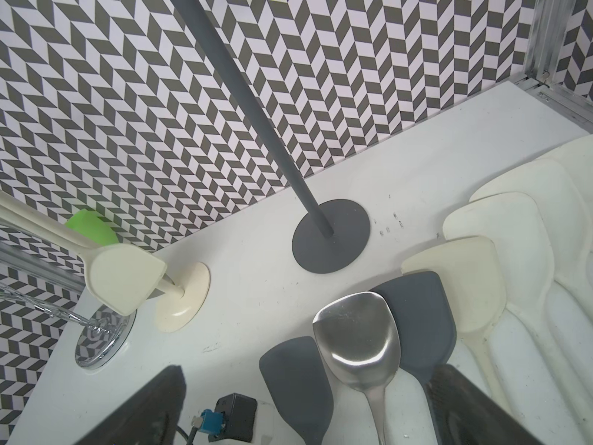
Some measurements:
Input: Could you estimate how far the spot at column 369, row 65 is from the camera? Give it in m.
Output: 0.424
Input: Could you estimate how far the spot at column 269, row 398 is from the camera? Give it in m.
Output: 0.308
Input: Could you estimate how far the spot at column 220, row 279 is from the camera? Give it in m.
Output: 0.465
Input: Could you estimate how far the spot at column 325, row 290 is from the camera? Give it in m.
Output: 0.360
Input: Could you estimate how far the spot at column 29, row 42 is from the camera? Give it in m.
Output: 0.343
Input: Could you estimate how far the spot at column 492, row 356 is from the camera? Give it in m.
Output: 0.238
